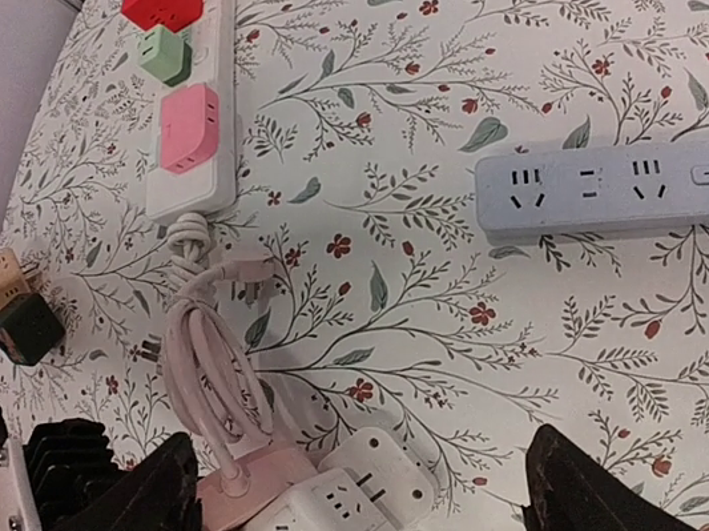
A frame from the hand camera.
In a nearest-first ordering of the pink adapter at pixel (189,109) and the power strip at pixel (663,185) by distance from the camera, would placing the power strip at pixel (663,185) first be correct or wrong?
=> correct
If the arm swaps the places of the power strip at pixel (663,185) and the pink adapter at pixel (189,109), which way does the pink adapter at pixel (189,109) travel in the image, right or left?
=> right
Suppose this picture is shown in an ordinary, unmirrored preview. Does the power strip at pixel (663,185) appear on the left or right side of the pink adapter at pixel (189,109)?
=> right
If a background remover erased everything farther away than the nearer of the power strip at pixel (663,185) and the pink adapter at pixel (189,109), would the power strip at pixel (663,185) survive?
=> yes
